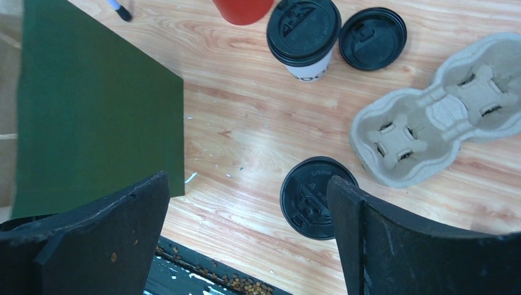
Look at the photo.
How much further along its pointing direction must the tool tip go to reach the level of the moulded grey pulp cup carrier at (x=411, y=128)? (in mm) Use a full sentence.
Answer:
Looking down the gripper's axis, the fingertips are behind the moulded grey pulp cup carrier at (x=411, y=128) by 153mm.
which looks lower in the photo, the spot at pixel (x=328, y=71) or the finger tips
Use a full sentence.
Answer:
The finger tips are lower in the photo.
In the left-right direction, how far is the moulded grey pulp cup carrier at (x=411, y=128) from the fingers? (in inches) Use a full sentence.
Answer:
Measured sideways from the fingers, the position of the moulded grey pulp cup carrier at (x=411, y=128) is 8.0in to the right.
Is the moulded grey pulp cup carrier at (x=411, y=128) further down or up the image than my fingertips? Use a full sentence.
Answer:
The moulded grey pulp cup carrier at (x=411, y=128) is further up in the image.
